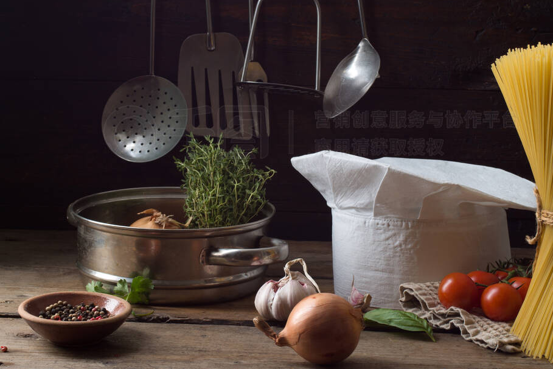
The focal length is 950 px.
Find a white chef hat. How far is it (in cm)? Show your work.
Position in the image: (411, 217)
Edge pixels: (333, 219), (535, 208)
Size in pixels = sqrt((535 - 333)**2 + (219 - 208)**2) = 202 px
True size ~ 21.0 cm
Distance = focal length * true size / size in pixels = 950 * 21.0 / 202 = 98.8 cm
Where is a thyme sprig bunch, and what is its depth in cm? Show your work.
Position in the image: (221, 183)
Edge pixels: (184, 146), (253, 217)
Size in pixels = sqrt((253 - 184)**2 + (217 - 146)**2) = 99 px
True size ~ 11.1 cm
Distance = focal length * true size / size in pixels = 950 * 11.1 / 99 = 106.5 cm
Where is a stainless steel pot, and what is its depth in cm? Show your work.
Position in the image: (170, 248)
Edge pixels: (67, 218), (284, 259)
Size in pixels = sqrt((284 - 67)**2 + (259 - 218)**2) = 221 px
True size ~ 23.4 cm
Distance = focal length * true size / size in pixels = 950 * 23.4 / 221 = 100.6 cm
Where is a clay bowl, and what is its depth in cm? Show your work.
Position in the image: (75, 327)
Edge pixels: (21, 316), (128, 315)
Size in pixels = sqrt((128 - 21)**2 + (316 - 315)**2) = 107 px
True size ~ 10.0 cm
Distance = focal length * true size / size in pixels = 950 * 10.0 / 107 = 88.8 cm
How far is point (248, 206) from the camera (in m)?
1.077
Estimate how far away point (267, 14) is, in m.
1.295
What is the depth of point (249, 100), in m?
1.291
